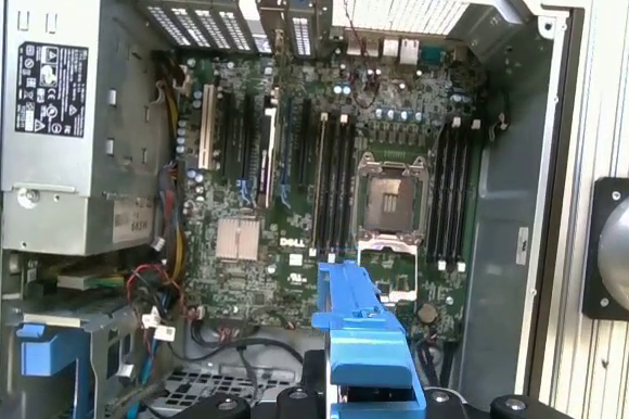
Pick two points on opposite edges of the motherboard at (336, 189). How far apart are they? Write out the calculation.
Physical size ~ 30.8 cm
Opposite edges: (185, 183), (475, 196)
Apparent size = sqrt((475 - 185)**2 + (196 - 183)**2) = 290 px
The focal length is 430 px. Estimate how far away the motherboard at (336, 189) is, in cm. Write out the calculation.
Depth = focal length * physical size / apparent size = 430 * 30.8 / 290 = 45.7 cm
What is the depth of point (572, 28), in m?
0.303
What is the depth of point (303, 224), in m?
0.462
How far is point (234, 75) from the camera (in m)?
0.453
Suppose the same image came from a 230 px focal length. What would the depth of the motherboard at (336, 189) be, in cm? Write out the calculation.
Depth = focal length * physical size / apparent size = 230 * 30.8 / 290 = 24.4 cm
